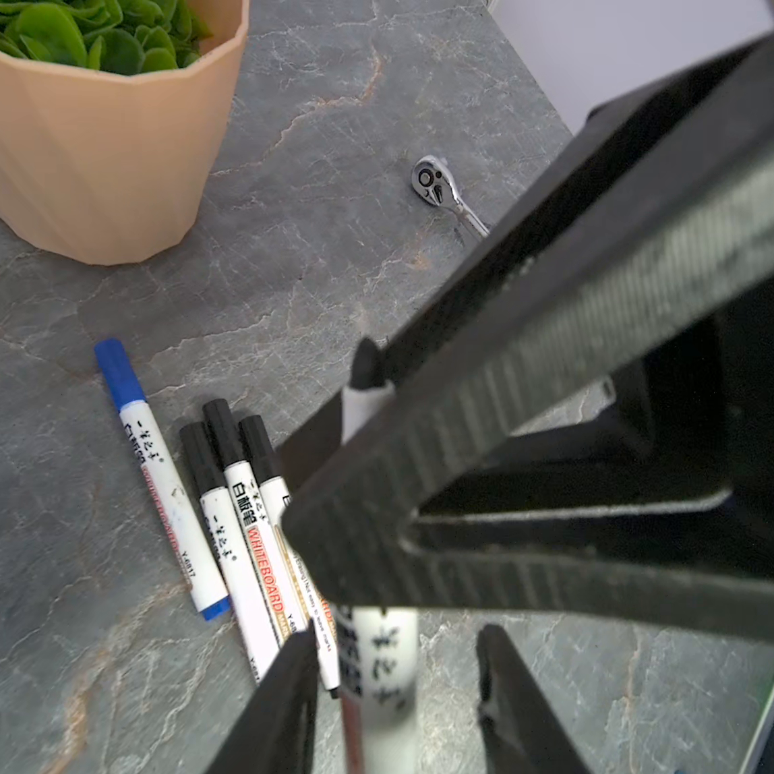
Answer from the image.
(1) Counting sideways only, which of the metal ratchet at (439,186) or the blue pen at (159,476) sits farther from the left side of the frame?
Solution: the metal ratchet
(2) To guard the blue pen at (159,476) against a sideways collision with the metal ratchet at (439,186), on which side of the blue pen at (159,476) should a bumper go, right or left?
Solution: right
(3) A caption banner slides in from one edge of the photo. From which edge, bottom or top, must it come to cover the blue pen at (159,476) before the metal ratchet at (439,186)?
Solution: bottom
